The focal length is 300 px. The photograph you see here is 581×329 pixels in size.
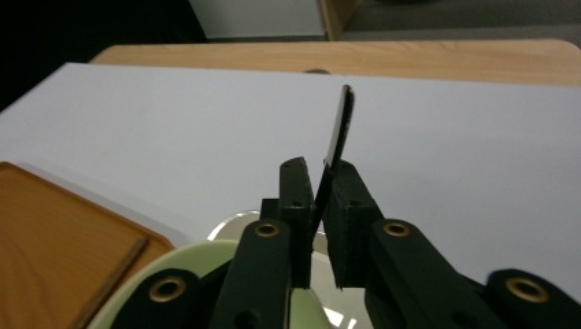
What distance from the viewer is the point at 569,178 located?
18.0 cm

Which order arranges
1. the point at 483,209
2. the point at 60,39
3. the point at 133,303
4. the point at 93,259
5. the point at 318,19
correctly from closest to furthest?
the point at 133,303
the point at 483,209
the point at 93,259
the point at 60,39
the point at 318,19

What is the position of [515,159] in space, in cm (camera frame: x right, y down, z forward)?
(15.2, -0.3, 19.8)

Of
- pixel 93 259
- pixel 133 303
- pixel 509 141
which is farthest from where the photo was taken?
pixel 93 259

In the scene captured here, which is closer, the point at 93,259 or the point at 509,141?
the point at 509,141

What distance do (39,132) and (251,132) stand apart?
1.215ft

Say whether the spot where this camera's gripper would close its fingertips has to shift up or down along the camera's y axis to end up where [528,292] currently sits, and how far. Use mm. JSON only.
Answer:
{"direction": "down", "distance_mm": 16}

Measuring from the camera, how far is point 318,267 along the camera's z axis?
0.19 m

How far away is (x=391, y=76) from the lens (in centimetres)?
31.7

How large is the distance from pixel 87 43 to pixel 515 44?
4.434 ft

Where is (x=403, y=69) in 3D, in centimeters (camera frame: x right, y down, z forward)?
(12.2, -10.2, 31.8)

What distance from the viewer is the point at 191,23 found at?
1498mm

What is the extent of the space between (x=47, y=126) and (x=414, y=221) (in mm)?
524

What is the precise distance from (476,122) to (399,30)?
1368 millimetres

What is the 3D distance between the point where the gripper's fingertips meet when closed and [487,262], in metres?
0.12

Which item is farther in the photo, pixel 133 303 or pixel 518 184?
pixel 518 184

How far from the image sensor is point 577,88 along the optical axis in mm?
219

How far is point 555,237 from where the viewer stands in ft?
0.53

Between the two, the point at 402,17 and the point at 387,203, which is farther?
the point at 402,17

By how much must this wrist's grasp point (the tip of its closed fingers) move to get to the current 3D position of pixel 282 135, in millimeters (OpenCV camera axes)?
(-15, -34, 169)

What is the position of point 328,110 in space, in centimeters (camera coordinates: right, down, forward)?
(3.7, -5.1, 28.4)

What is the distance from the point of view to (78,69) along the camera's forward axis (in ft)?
1.89

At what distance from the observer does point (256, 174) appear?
0.26 meters

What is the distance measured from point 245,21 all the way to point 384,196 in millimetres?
1568

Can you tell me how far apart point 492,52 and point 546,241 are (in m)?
0.21

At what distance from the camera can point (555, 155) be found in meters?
0.19

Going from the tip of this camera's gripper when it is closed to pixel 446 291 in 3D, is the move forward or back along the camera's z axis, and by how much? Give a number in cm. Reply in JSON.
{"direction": "back", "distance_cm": 6.1}
